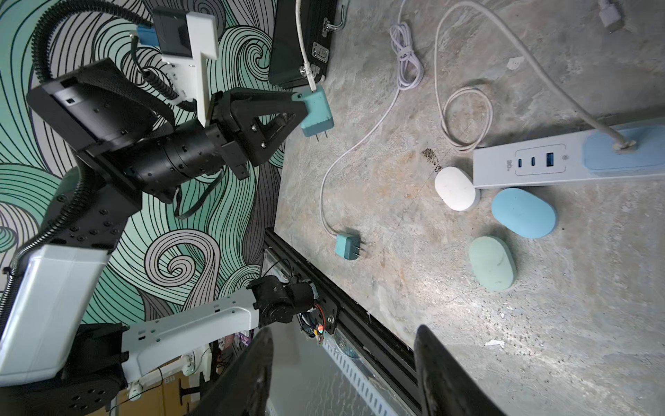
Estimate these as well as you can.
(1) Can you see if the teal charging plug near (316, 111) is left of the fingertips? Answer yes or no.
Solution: Yes.
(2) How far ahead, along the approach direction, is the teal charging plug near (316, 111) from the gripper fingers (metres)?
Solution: 0.233
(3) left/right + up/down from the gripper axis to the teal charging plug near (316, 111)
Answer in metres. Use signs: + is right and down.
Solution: [-0.028, -0.057]
